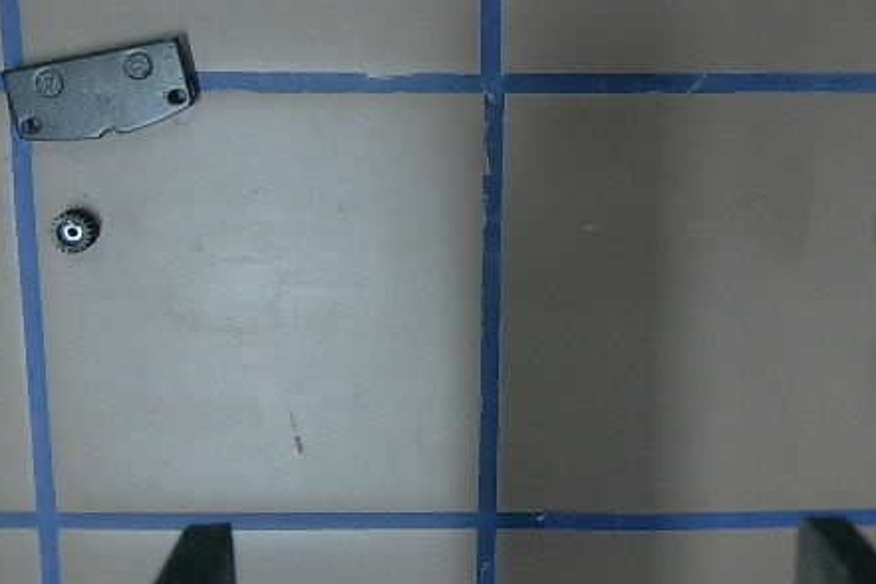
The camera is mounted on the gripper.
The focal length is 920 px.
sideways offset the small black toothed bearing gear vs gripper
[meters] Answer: To be in line with the small black toothed bearing gear, the fingertips should slide 0.198m left.
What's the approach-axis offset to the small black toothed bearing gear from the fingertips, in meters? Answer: Looking down the gripper's axis, the fingertips are behind the small black toothed bearing gear by 0.310m.
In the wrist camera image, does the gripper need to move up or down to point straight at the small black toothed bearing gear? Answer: As shown by the wrist cam, the gripper reaches the small black toothed bearing gear in aim by moving up.
